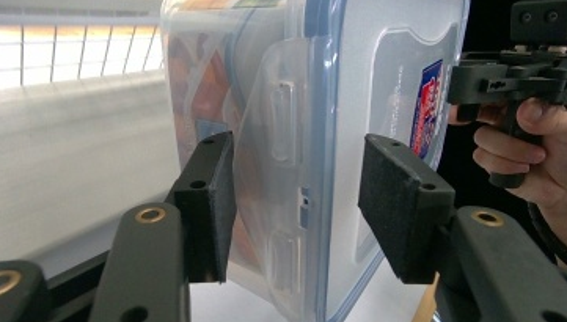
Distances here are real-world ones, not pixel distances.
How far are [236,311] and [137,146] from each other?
18.0cm

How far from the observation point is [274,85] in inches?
4.19

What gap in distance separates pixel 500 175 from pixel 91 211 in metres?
0.321

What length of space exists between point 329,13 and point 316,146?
3.7cm

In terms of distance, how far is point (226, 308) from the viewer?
0.287 metres

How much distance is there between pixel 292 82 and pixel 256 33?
0.022 m

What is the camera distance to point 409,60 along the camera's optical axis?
17.6 centimetres

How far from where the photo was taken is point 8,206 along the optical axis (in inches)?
9.27

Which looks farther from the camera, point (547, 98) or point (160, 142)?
point (160, 142)

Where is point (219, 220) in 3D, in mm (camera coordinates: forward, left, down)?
(86, 16, 15)

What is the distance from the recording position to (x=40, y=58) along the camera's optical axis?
0.339 metres

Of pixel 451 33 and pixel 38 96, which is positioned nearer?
pixel 451 33

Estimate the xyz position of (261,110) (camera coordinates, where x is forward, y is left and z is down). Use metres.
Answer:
(0.114, 0.007, -0.017)

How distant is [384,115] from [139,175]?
0.233 m

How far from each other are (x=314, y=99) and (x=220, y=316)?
241 mm

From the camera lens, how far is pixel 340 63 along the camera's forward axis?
0.102 meters

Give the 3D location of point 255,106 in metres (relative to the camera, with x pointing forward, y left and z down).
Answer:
(0.116, 0.010, -0.019)

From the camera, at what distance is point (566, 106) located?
238mm

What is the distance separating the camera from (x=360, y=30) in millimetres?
113

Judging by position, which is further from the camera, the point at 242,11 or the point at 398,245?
the point at 242,11

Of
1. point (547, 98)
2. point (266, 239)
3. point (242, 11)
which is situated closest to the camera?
point (242, 11)

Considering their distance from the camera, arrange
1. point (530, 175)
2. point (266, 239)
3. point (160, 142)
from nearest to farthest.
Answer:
point (266, 239) → point (530, 175) → point (160, 142)

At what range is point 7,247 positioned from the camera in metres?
0.219
